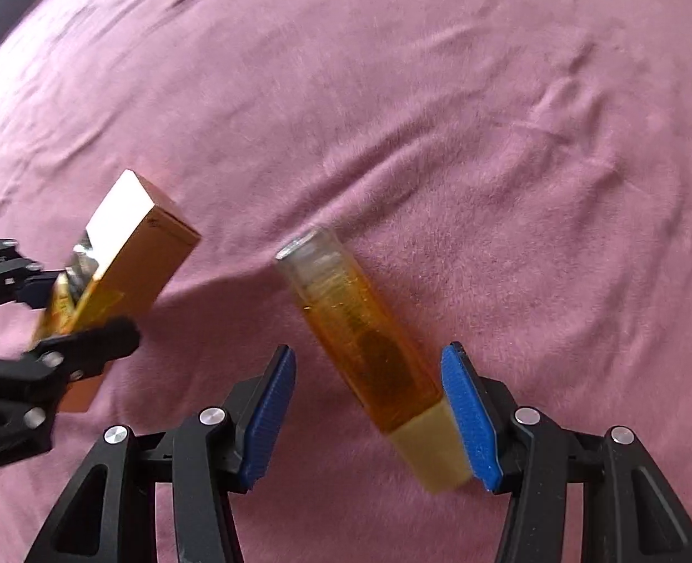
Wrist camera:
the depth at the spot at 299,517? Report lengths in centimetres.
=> 14.1 centimetres
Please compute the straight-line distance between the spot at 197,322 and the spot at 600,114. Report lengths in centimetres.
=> 28.2 centimetres
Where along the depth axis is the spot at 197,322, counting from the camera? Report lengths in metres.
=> 0.164 metres
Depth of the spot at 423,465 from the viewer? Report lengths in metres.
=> 0.117 metres
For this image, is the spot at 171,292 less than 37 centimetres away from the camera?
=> Yes
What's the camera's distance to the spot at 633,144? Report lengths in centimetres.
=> 15.6 centimetres
